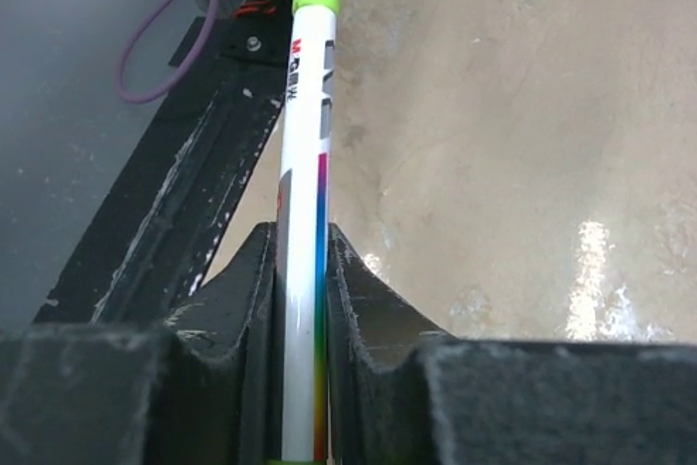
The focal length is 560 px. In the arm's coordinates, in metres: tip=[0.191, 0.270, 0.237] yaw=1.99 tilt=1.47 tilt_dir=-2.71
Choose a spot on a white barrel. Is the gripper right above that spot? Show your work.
White barrel: pixel (304, 188)
Where the gripper would land: (382, 403)
Offset right in the image ≈ 0.011 m, after correcting for the viewing angle (in raw pixels, the point is left of the landing spot)
Offset up in the image ≈ -0.012 m, after correcting for the viewing angle (in raw pixels, the point is above the landing spot)
Image right, in the arm's axes = (cos(yaw), sin(yaw)) = (cos(1.99), sin(1.99)) = (-0.407, 0.913)
Image up, in the arm's axes = (-sin(yaw), cos(yaw)) = (-0.913, -0.407)
Move = offset right × image right + offset up × image up = 0.011 × (-0.407, 0.913) + (-0.012) × (-0.913, -0.407) = (0.006, 0.015) m
Goal = tip + move = (0.191, 0.270) + (0.006, 0.015) = (0.197, 0.285) m
Length of the move = √(0.006² + 0.015²) = 0.016 m
Lined up (within 0.02 m)? 0.016 < 0.02, so yes
